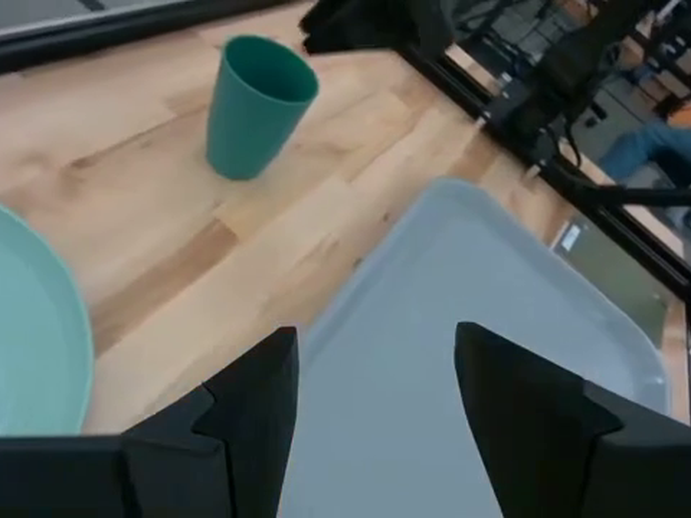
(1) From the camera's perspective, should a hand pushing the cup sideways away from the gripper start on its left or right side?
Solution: right
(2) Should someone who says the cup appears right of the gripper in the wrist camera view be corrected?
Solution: yes
